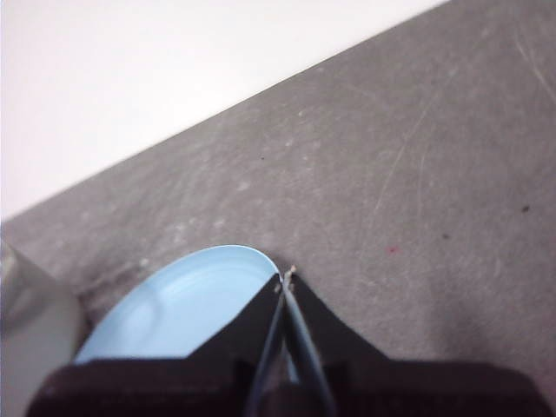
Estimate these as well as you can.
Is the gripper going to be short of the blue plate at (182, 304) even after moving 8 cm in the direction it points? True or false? true
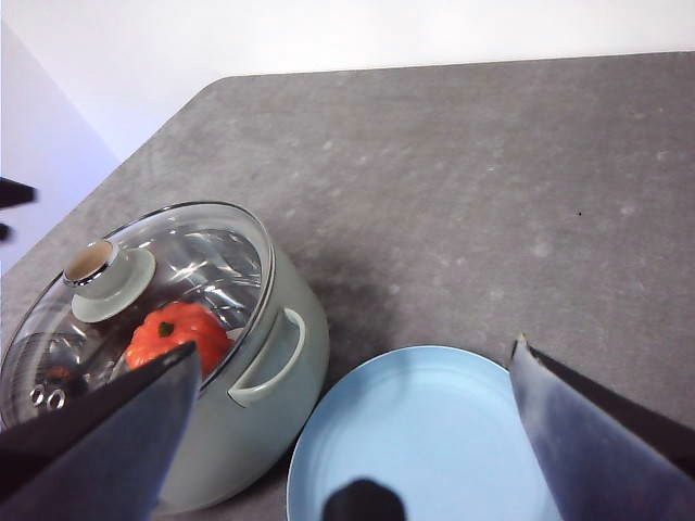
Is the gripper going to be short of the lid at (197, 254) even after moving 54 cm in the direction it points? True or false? false
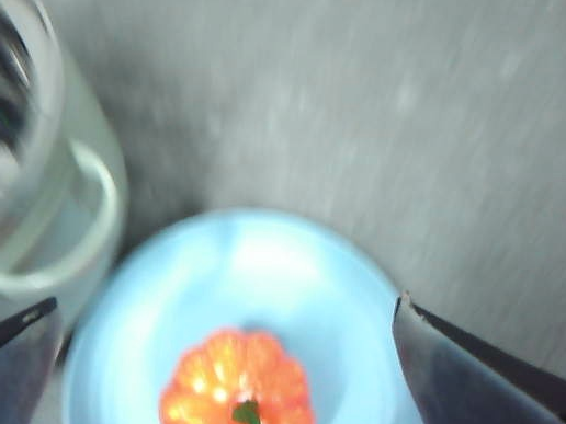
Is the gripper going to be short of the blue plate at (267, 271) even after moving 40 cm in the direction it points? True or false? false
